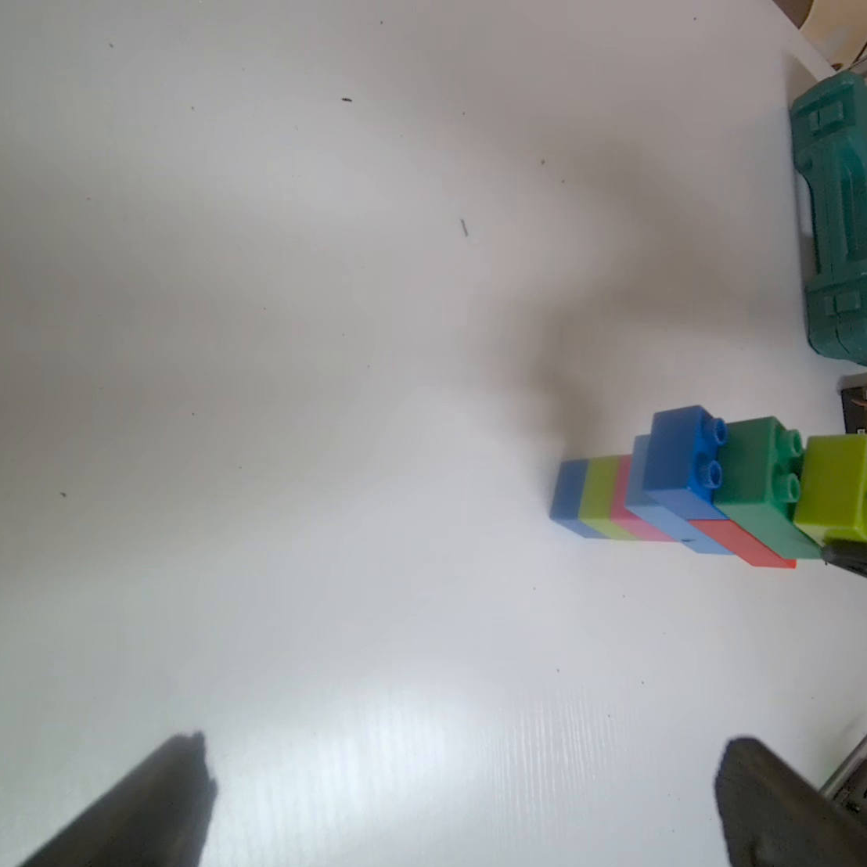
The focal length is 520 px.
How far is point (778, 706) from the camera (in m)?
0.42
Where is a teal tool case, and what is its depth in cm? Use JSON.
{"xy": [850, 158], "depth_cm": 49.1}
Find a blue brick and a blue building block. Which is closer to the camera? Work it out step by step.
Blue brick: at (573, 471), depth ≈ 27.6 cm
Blue building block: at (683, 474), depth ≈ 20.3 cm
Compare the depths: 20.3 < 27.6
Closer to the camera: blue building block
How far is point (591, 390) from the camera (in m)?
0.30
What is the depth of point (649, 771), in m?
0.32
